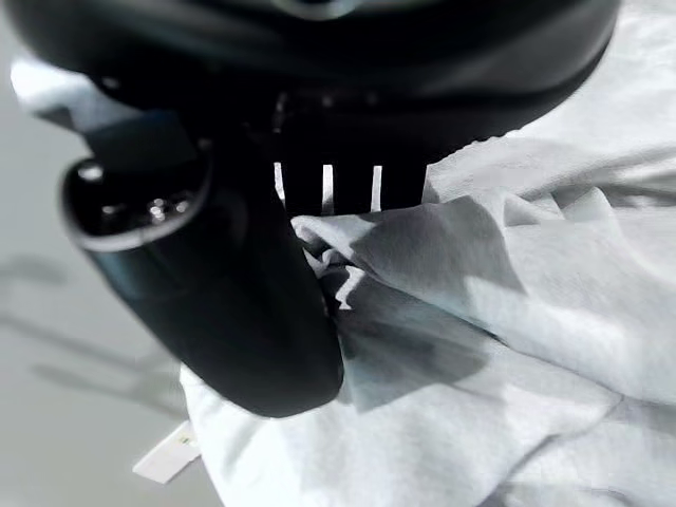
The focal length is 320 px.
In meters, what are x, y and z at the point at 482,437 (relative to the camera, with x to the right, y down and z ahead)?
(0.037, 0.044, 0.082)

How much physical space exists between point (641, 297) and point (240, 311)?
103mm

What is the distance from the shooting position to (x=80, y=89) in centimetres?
4.7

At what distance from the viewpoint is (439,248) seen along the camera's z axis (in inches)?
3.42

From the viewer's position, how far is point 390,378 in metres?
0.091

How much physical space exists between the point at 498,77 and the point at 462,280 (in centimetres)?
4.7

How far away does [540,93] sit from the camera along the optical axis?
0.064m

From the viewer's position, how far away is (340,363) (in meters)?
0.086

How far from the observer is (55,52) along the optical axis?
0.046 meters

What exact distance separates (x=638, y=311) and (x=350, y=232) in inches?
3.16

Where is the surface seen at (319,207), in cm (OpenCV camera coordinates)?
(-0.6, -2.0, 11.4)

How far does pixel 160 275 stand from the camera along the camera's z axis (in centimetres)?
5.3

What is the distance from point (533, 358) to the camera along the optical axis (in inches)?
3.45

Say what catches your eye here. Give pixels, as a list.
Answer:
- pale garment [475,318]

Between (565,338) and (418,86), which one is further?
(565,338)

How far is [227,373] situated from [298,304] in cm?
2.3

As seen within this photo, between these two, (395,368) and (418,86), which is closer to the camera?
(418,86)
